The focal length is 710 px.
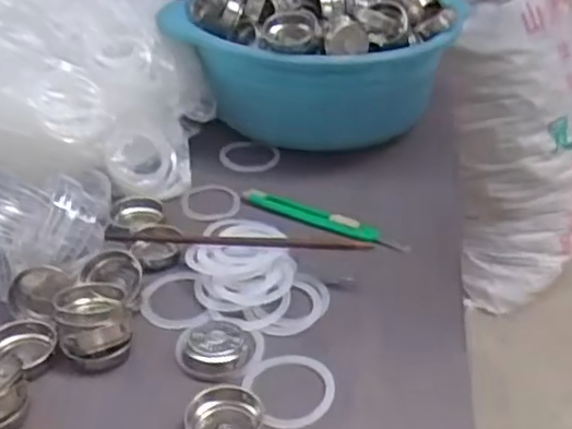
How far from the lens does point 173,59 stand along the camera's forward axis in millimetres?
667

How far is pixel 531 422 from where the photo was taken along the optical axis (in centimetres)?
131.6

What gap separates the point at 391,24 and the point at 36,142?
0.32 metres

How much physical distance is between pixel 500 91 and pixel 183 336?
1088mm

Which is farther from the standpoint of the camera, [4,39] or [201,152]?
[201,152]

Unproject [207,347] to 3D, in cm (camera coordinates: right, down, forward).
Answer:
(-5.1, 8.9, 47.5)

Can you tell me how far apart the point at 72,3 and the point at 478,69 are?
0.89m

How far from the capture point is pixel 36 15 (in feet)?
2.10

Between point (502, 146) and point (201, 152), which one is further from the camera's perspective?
point (502, 146)

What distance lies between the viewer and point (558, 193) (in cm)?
150.9

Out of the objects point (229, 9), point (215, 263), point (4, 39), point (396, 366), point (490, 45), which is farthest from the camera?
point (490, 45)

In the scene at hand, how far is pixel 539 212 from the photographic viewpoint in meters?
1.52

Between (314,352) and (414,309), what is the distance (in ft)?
0.28

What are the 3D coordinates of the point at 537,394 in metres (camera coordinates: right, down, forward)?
(0.496, 0.355, 1.366)

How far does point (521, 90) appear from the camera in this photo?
1.40 meters

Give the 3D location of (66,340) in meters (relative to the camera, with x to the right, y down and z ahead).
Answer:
(-0.136, 0.078, 0.449)

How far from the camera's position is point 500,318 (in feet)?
5.11

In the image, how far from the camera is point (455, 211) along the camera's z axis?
66.6 cm

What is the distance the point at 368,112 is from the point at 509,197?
2.974 feet

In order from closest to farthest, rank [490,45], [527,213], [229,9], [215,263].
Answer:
[215,263]
[229,9]
[490,45]
[527,213]

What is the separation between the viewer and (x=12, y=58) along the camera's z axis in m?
0.60

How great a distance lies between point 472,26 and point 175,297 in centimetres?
93.8

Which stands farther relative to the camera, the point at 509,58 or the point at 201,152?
the point at 509,58
